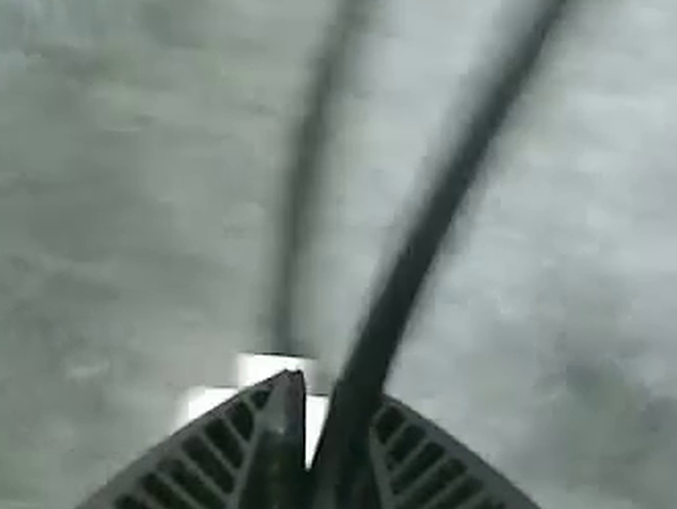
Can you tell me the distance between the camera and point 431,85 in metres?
0.205

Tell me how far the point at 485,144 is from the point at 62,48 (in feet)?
0.322

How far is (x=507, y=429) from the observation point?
7.49 inches

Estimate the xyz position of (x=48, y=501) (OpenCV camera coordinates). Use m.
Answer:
(-0.060, 0.052, 0.197)

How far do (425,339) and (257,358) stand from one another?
36 mm

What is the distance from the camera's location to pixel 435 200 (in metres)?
0.200

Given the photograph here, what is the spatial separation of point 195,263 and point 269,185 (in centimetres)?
2.3

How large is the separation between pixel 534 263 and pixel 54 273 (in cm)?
10.4

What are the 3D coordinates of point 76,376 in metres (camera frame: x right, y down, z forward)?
(-0.056, 0.026, 0.201)

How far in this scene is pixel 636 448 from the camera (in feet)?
0.614

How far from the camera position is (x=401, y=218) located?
20.0 centimetres

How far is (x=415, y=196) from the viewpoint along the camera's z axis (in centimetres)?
20.1

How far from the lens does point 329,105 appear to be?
0.206m

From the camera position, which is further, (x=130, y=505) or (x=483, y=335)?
(x=483, y=335)

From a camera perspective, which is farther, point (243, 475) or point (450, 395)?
point (450, 395)

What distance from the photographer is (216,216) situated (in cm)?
20.4
